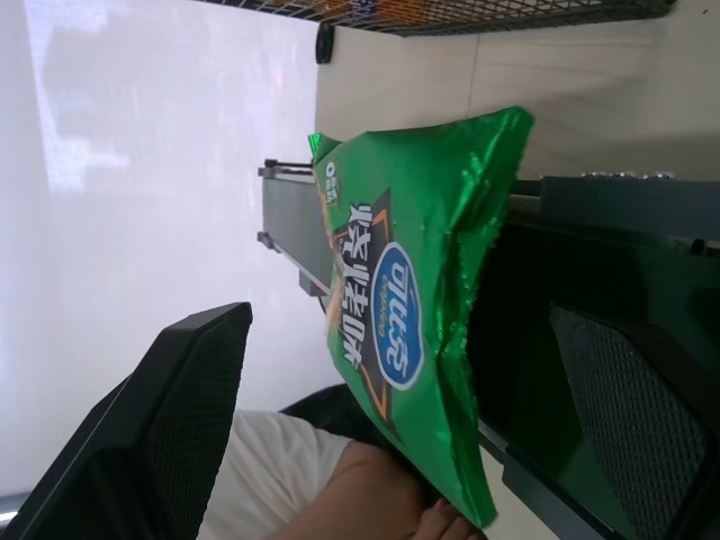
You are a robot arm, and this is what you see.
Operator: Find the real distance, not the image one, between the surface at (548, 77) and the surface at (487, 42). Use cm. Round it.
Robot: around 6 centimetres
Operator: What depth would a depth sensor at the camera report for the surface at (280, 507)? Use cm. Round it.
Robot: around 59 centimetres
Operator: How far does the camera sit from the surface at (570, 34)? Use cm. Round it.
Robot: around 21 centimetres
Operator: Distance of the surface at (266, 98) from the lens? Use cm. Round it.
Robot: around 82 centimetres
Operator: dist the surface at (266, 98) to the surface at (574, 379)? Use cm. Round it.
Robot: around 83 centimetres
